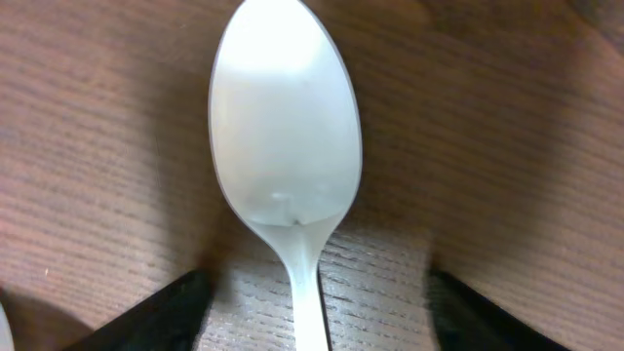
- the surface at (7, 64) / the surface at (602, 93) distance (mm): 148
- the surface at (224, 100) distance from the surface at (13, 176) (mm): 63
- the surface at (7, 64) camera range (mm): 77
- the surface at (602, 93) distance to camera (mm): 79
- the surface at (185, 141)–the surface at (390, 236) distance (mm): 62
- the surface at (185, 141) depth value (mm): 83
